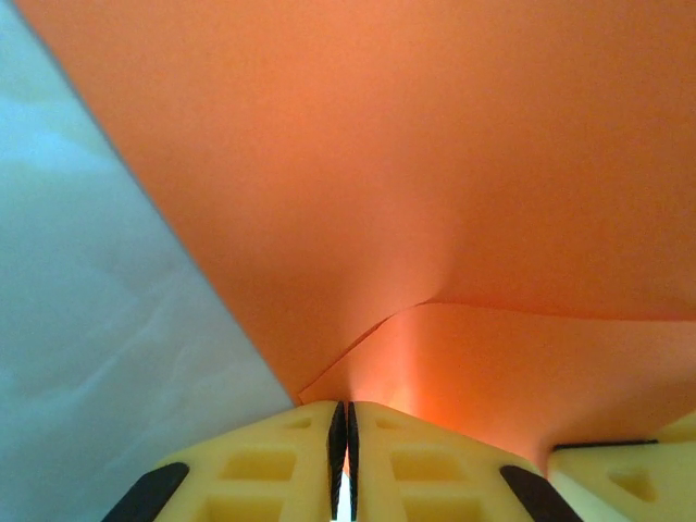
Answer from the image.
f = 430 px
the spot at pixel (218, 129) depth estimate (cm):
6.4
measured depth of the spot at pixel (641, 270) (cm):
8.7
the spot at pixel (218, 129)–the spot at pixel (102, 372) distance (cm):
4.2
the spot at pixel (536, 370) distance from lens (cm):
9.3
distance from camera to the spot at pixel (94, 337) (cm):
6.5
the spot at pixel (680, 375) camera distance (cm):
7.7
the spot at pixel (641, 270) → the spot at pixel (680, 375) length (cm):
2.2
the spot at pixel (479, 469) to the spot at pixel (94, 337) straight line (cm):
6.1
